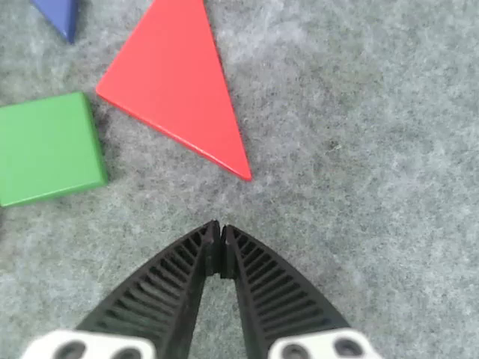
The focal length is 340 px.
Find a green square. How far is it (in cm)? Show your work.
Pixel: (47, 146)
Edge pixels: (36, 100), (55, 196)
Span in pixels = √((55 − 36)² + (196 − 100)²) = 98 px
Physical span ≈ 3.5 cm
Depth = focal length × physical span ÷ span in pixels = 340 × 3.5 ÷ 98 = 12.1 cm
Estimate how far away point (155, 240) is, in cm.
13.1
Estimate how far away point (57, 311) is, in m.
0.126
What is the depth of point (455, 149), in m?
0.149
